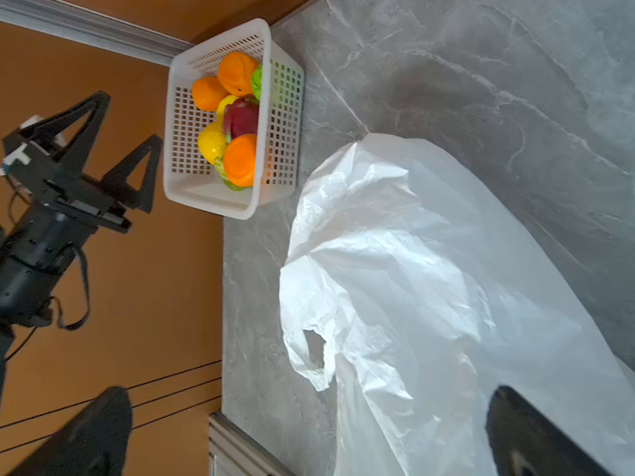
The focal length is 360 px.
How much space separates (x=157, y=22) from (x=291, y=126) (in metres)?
0.356

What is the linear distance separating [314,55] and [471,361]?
18.76 inches

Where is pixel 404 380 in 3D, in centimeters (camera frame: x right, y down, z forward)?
(5.1, 7.8, 22.5)

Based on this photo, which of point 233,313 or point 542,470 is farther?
point 233,313

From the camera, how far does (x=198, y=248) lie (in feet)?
2.576

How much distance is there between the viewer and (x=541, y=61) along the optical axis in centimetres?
32.8

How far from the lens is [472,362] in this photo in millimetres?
219

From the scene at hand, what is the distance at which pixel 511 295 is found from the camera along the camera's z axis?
0.224 m

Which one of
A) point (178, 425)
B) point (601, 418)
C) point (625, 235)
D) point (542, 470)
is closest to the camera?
point (542, 470)

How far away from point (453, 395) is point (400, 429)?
0.114 ft

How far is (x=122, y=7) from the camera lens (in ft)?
1.928

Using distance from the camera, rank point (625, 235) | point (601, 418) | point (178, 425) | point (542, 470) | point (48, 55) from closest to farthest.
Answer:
point (542, 470) < point (601, 418) < point (625, 235) < point (48, 55) < point (178, 425)

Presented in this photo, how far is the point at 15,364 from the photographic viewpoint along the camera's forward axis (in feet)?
1.915

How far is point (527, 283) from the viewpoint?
224mm

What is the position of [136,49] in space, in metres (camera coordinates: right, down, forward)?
(-0.355, -0.346, 0.666)

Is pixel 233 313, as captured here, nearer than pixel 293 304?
No

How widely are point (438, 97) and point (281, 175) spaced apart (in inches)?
9.67

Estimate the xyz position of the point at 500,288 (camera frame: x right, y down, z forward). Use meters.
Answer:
(0.111, 0.028, 0.227)

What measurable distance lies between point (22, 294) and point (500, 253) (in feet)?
1.283

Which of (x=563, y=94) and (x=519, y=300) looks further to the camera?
(x=563, y=94)

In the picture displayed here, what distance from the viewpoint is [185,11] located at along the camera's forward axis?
0.604 m

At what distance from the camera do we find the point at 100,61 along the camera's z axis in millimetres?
636

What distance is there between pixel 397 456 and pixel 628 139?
0.288 meters
